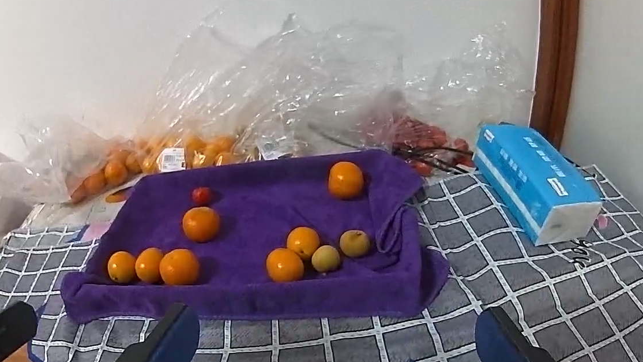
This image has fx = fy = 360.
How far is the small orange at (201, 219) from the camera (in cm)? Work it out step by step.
Real size ≈ 3.8 cm
Edge pixels: (201, 206), (201, 242)
Apparent size = 242 − 206 = 36 px
Depth = focal length × real size ÷ apparent size = 360 × 3.8 ÷ 36 = 38.0 cm
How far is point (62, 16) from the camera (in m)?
0.409
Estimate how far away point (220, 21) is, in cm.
47.3
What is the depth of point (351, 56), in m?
0.365
